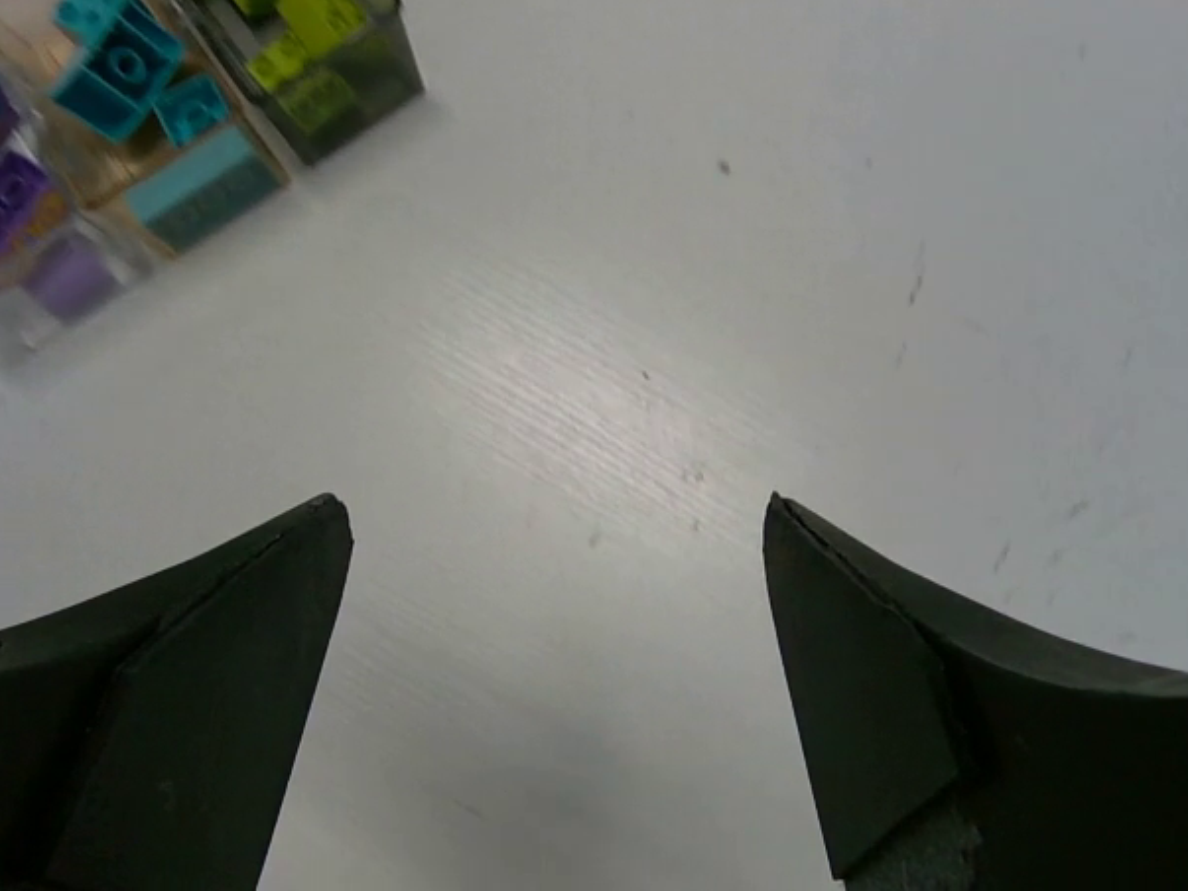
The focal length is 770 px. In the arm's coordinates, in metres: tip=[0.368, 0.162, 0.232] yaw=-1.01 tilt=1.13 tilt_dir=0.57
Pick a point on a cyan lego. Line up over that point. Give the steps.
Cyan lego: at (190, 107)
Spot straight below the gripper: (582, 576)
Offset right in the image: about -0.194 m
Offset up in the image: about 0.222 m
Image right, in the arm's axes = (cos(yaw), sin(yaw)) = (cos(-1.01), sin(-1.01)) = (0.532, -0.847)
Image up, in the arm's axes = (-sin(yaw), cos(yaw)) = (0.847, 0.532)
Move = offset right * image right + offset up * image up = -0.194 * (0.532, -0.847) + 0.222 * (0.847, 0.532) = (0.085, 0.282) m
Target = tip + move = (0.368, 0.162) + (0.085, 0.282) = (0.453, 0.444) m
Distance to move = sqrt(0.085^2 + 0.282^2) = 0.295 m
Lined up before the move (within 0.02 m)? 0.295 >= 0.02, so no
